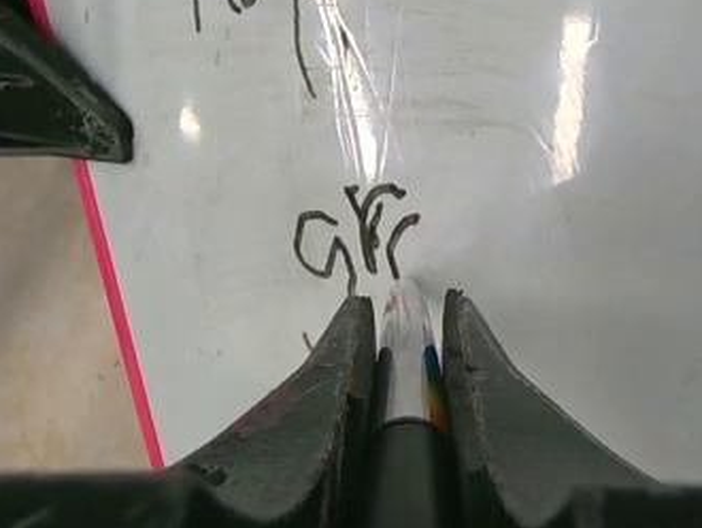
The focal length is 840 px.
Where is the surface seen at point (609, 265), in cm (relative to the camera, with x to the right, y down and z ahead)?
(6.0, 0.0, 19.0)

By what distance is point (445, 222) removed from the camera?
8.34 inches

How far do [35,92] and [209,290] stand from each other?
3.26 inches

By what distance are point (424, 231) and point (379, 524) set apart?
137 millimetres

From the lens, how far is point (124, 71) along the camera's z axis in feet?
0.863

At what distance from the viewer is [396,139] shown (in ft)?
0.697

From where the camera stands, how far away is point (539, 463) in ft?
0.256

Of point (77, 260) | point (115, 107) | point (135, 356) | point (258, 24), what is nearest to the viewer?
point (258, 24)

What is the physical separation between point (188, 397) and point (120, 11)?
0.415ft

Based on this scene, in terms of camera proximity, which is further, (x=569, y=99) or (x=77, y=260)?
(x=77, y=260)

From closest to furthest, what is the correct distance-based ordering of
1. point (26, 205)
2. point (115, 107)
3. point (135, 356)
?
point (115, 107), point (135, 356), point (26, 205)

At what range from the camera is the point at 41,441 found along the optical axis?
0.455 meters

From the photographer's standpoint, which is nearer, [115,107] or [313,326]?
[313,326]

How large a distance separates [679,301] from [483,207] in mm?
52

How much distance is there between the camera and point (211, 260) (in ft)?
0.869

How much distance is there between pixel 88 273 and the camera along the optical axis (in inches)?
18.80

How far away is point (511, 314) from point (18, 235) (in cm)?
39.8

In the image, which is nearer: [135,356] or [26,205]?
[135,356]

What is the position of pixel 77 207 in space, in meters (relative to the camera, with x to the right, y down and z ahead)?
(-0.158, -0.034, 0.503)

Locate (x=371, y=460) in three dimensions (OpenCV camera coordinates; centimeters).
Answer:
(0.2, 2.2, 9.8)

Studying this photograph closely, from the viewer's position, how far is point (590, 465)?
7.8 cm

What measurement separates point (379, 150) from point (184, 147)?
0.233ft

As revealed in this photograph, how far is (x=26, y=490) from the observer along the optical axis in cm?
3.9
